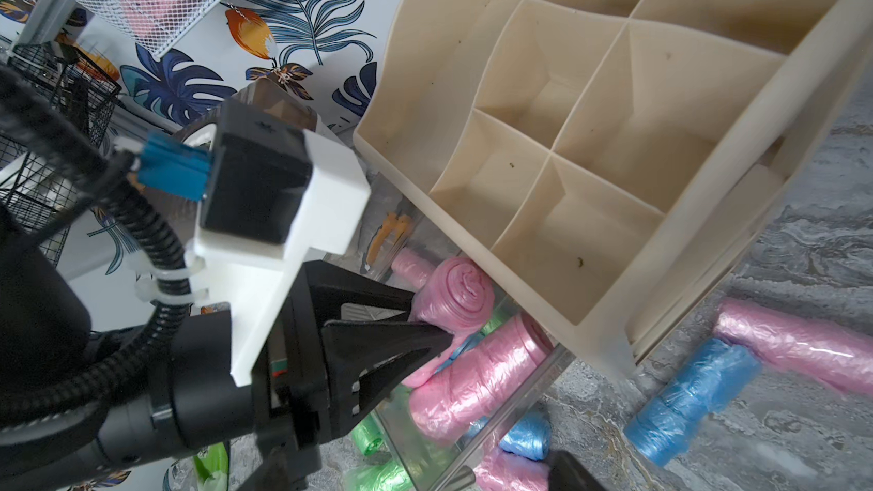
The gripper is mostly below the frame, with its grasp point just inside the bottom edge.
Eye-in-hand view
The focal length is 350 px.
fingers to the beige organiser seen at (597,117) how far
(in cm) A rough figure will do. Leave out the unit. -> 15
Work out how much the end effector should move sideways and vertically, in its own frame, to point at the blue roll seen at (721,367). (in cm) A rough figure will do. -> 24 right, then 10 down
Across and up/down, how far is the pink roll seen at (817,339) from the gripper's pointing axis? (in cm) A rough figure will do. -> 29 right, then 7 down
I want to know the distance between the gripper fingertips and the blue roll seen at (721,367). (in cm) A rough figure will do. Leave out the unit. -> 30
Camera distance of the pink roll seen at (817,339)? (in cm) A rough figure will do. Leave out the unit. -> 26
